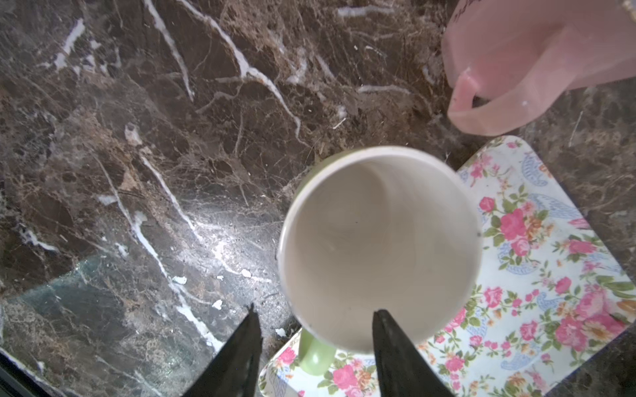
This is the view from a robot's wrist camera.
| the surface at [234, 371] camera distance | 2.6 inches |
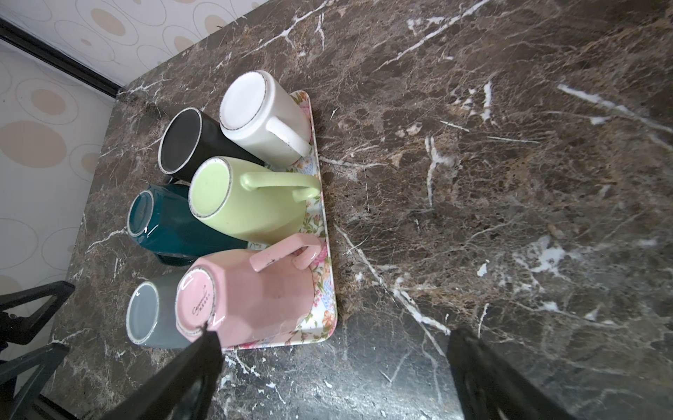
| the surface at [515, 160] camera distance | 8.2 inches |
